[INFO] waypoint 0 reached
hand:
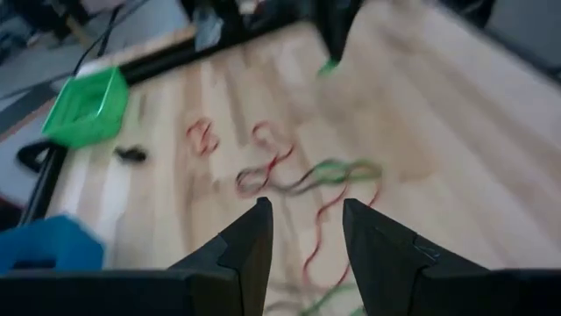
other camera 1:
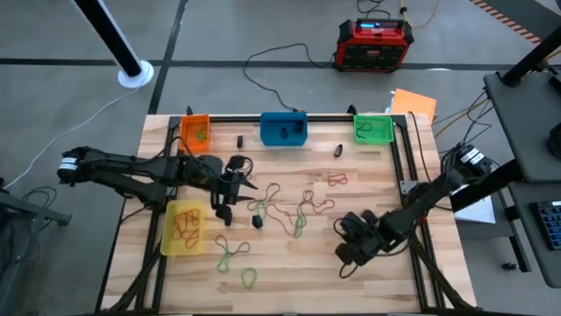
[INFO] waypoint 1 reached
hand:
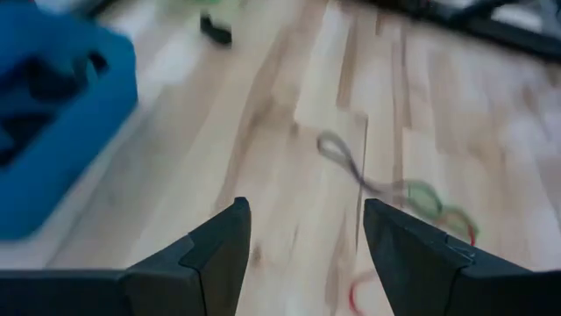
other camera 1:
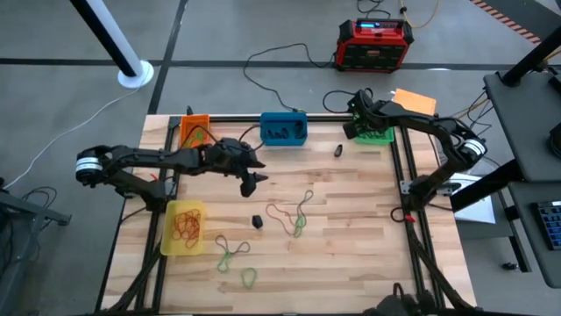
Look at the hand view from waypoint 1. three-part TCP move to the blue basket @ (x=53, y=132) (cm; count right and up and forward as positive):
[-16.4, 0.9, 8.6]
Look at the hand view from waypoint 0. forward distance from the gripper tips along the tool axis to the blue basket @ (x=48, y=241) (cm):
20.1
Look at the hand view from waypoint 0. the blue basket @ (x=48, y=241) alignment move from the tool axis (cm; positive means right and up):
[-30.7, -16.2]
